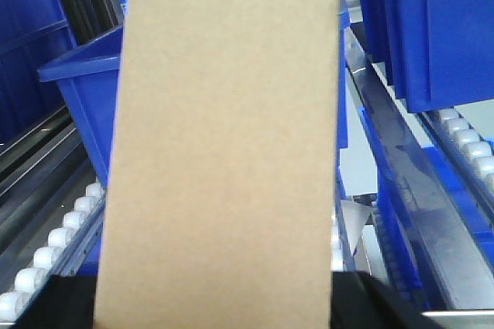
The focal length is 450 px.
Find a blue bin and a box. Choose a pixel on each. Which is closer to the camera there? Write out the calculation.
Blue bin: at (85, 86), depth ≈ 55.3 cm
Box: at (221, 178), depth ≈ 8.8 cm
Compare the depths: 8.8 < 55.3
Closer: box
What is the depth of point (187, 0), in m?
0.093
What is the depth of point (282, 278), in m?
0.088
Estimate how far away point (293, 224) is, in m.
0.087
